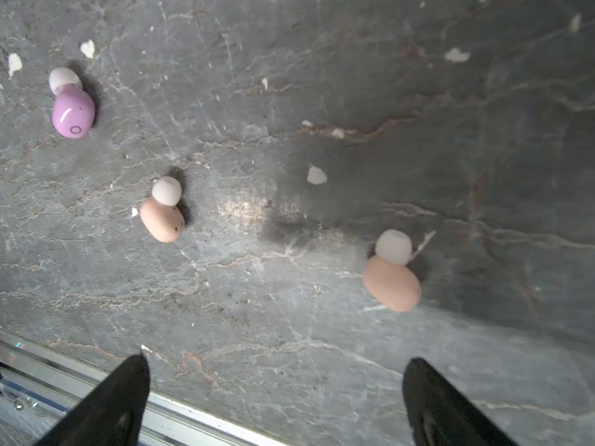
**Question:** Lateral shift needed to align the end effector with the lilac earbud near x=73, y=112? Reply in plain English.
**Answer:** Estimate: 9.1 cm left.

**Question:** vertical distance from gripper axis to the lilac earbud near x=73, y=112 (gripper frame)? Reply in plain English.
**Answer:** Offset is 6.3 cm up.

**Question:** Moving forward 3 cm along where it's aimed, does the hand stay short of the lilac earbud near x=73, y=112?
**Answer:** Yep

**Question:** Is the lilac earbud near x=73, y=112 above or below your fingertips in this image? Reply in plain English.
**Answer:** The lilac earbud near x=73, y=112 appears above the fingertips in the image.

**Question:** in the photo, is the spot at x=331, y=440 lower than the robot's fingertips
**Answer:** Yep.

